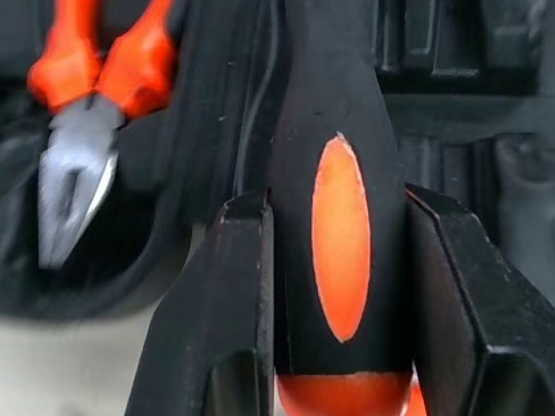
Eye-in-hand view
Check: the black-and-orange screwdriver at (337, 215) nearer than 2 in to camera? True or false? false
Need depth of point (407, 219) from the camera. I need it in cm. 8 cm
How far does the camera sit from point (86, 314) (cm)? 13 cm
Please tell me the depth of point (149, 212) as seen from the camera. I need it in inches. 6 in
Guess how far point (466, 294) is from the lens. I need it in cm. 6 cm
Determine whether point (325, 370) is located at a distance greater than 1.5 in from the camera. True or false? true
